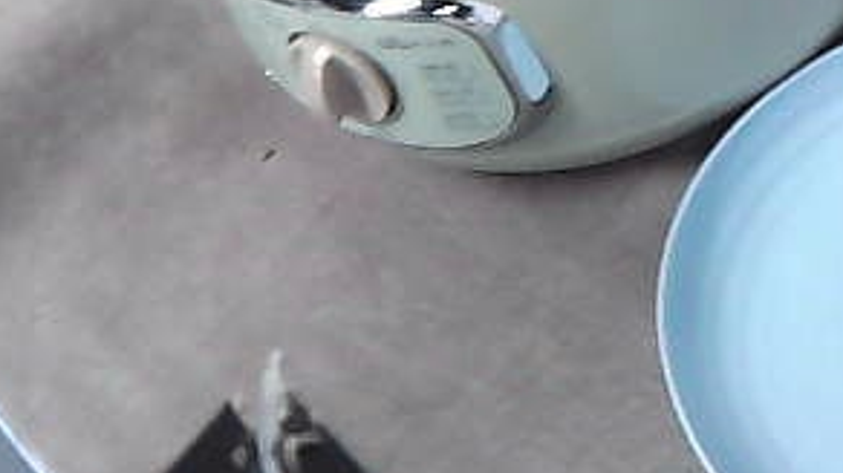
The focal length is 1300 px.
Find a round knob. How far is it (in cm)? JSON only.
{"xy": [336, 76], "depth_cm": 40.9}
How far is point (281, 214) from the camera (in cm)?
51.0
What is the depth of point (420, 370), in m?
0.444
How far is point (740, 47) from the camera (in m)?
0.393
